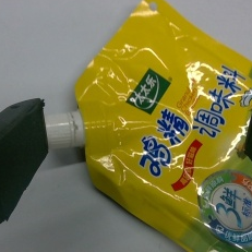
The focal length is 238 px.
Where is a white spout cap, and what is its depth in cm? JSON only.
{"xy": [63, 131], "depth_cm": 13.3}
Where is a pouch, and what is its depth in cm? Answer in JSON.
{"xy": [162, 126], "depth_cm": 15.4}
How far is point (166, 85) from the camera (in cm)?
16.7
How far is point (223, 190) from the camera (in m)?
0.139
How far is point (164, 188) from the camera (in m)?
0.136
